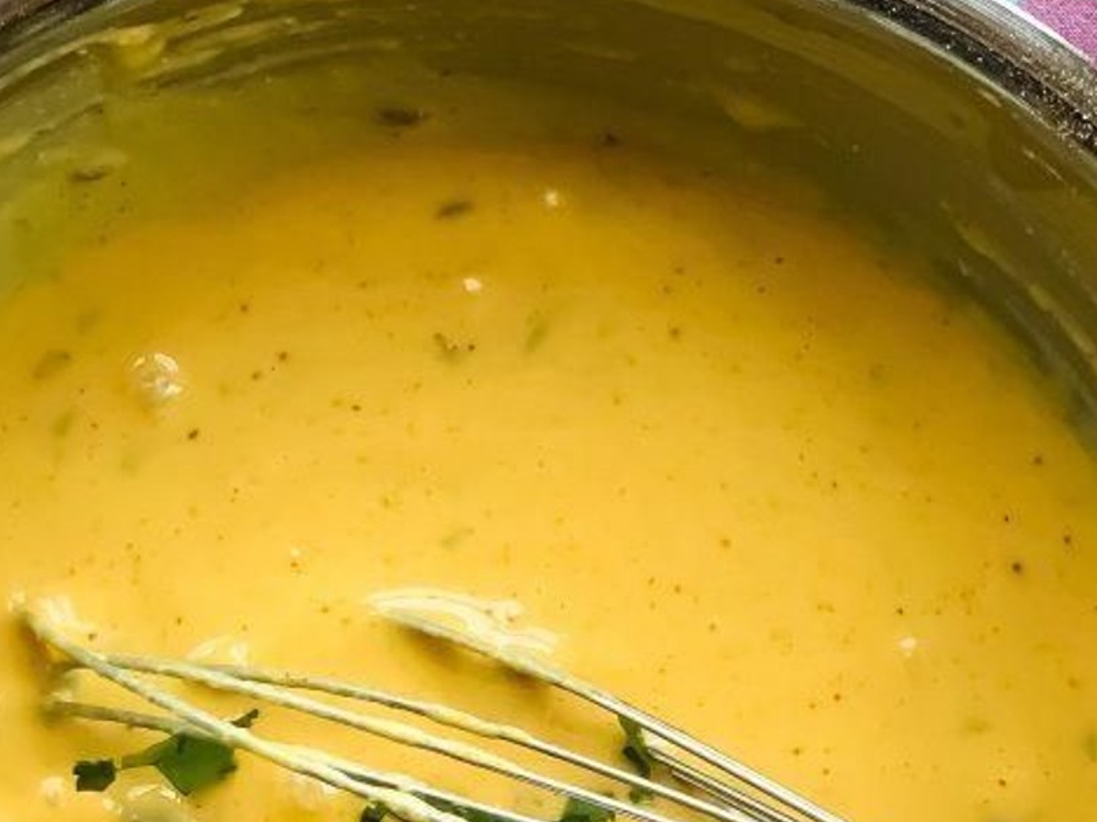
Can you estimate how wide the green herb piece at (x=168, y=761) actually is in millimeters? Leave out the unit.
8
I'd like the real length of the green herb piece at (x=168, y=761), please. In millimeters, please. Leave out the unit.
22
